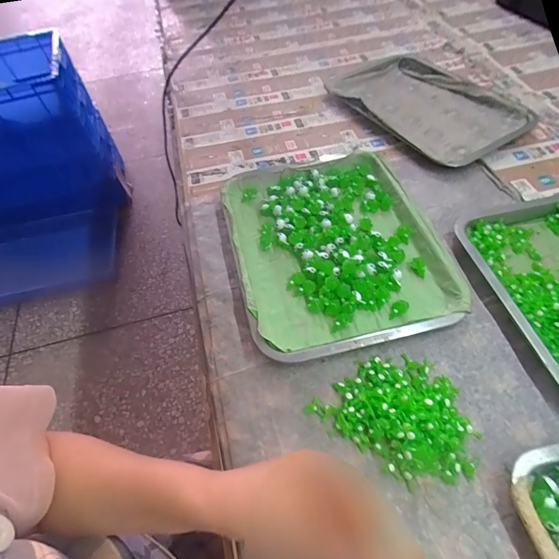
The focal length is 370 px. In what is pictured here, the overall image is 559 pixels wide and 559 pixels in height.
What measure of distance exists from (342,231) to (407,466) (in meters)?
0.271

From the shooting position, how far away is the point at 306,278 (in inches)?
17.10

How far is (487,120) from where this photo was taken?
0.592 meters

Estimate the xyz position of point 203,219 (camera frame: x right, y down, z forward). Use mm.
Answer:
(-107, -85, 516)

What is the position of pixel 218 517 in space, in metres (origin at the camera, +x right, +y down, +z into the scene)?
(-0.043, 0.167, 0.256)

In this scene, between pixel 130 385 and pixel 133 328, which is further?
pixel 133 328

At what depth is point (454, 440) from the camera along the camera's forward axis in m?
0.322

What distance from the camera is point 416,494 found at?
312mm

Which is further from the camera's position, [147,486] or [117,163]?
[117,163]

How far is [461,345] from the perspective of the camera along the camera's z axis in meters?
0.385

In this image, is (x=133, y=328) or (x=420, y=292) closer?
(x=420, y=292)

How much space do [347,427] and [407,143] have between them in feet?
1.421

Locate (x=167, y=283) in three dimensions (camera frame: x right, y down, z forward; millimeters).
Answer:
(-421, 15, 1373)

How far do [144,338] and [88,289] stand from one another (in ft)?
1.110

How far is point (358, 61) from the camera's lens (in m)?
0.730

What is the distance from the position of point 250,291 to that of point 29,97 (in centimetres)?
137.8

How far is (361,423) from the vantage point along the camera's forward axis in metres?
0.342

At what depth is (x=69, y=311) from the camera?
133.6 cm

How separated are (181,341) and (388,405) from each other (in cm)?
99.8

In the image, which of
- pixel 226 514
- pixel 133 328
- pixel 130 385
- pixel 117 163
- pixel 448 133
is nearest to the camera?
pixel 226 514

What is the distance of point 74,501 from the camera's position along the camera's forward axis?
0.968 ft

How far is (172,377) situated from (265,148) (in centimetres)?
83.1

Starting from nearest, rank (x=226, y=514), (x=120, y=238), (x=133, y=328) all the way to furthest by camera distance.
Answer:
(x=226, y=514) < (x=133, y=328) < (x=120, y=238)
